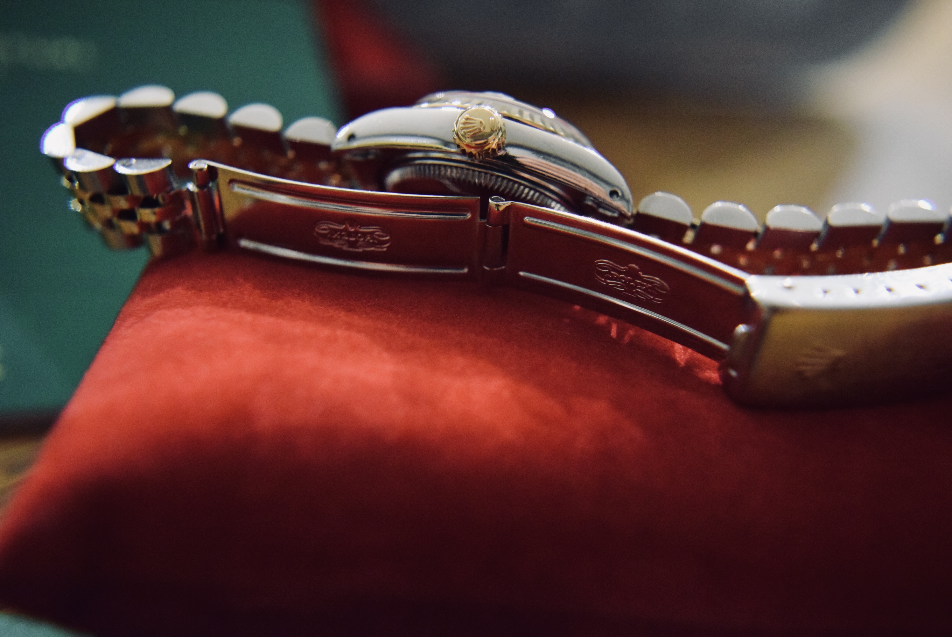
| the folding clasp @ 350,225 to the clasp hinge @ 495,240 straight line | 1.5 centimeters. |
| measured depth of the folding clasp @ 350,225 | 8.1 centimeters. |
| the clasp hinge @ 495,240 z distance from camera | 8.1 centimeters. |
